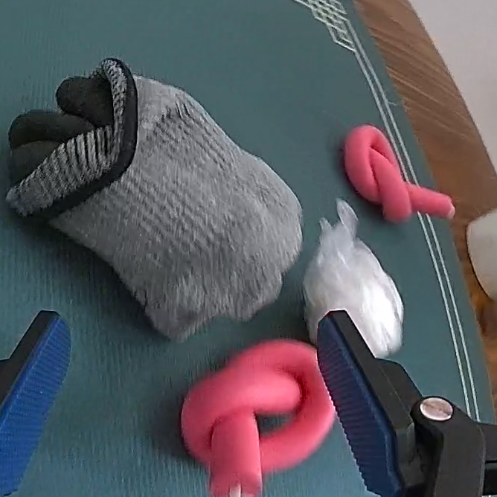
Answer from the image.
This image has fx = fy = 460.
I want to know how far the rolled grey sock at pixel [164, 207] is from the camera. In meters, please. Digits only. 0.131
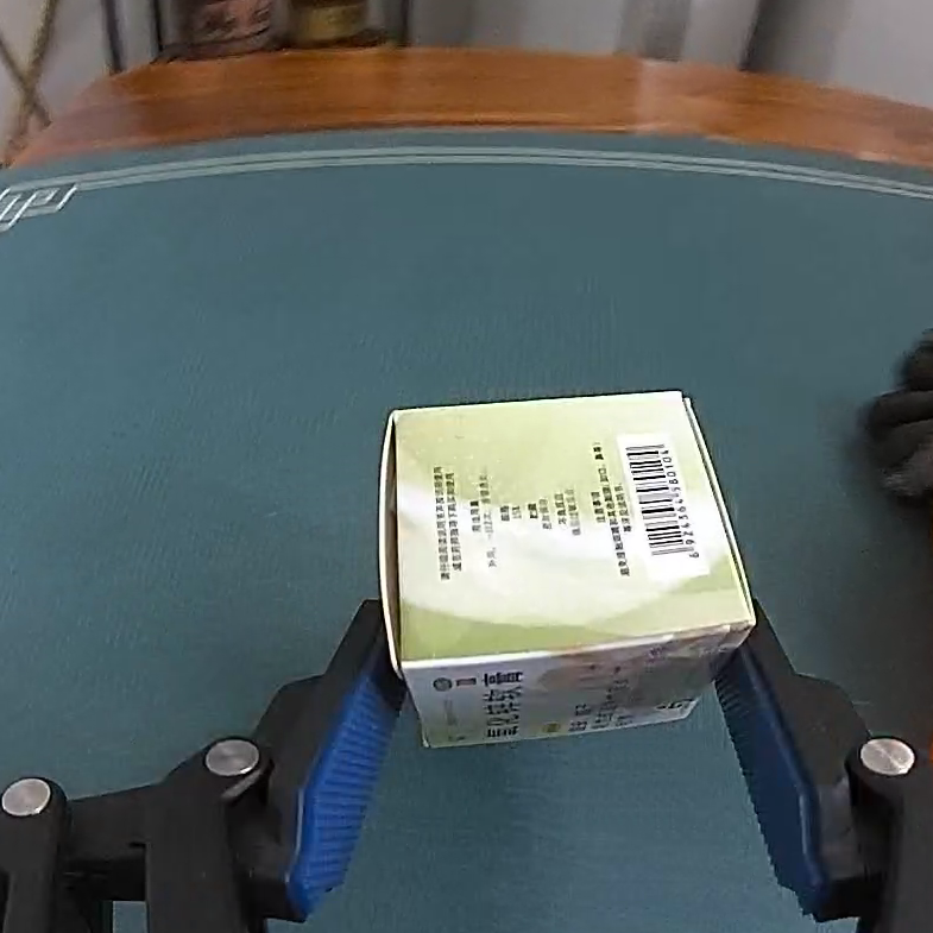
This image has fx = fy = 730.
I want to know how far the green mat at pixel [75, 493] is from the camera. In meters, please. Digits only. 0.195
